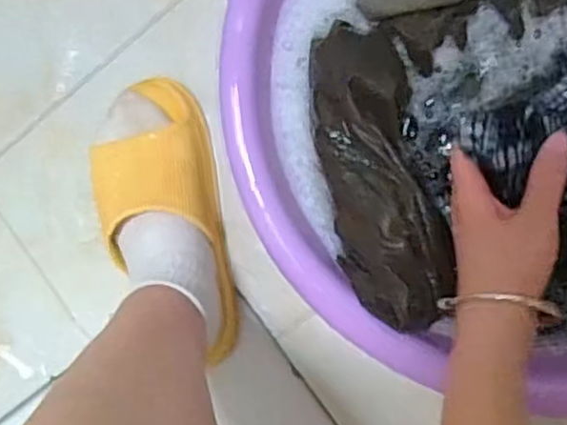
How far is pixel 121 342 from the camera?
417 mm

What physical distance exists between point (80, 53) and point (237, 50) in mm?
235

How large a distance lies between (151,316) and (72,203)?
0.827 feet

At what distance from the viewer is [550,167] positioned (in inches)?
16.86

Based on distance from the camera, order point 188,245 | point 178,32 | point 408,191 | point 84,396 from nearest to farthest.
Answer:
point 84,396 → point 408,191 → point 188,245 → point 178,32

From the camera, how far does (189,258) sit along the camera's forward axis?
1.838ft

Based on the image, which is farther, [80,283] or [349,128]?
[80,283]

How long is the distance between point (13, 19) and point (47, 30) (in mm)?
35

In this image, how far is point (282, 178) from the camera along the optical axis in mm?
501

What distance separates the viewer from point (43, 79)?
659 mm

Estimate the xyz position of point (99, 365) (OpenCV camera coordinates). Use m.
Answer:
(-0.099, 0.082, 0.384)

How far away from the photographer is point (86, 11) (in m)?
0.654

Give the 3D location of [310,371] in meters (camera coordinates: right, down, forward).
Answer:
(0.023, 0.142, 0.651)

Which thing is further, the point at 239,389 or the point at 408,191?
the point at 239,389

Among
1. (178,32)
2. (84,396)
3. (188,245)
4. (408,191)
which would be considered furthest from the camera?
(178,32)

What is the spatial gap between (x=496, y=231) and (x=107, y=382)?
9.31 inches

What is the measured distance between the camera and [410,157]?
0.499 metres

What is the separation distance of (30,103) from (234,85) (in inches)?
10.45

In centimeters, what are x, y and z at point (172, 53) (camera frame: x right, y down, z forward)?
(-10.1, -14.4, 64.3)

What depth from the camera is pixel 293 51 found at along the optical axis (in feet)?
1.647

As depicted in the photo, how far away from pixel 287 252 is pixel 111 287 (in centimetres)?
26.2

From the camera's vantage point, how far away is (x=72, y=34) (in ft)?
2.153

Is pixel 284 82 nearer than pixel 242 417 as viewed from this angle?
Yes
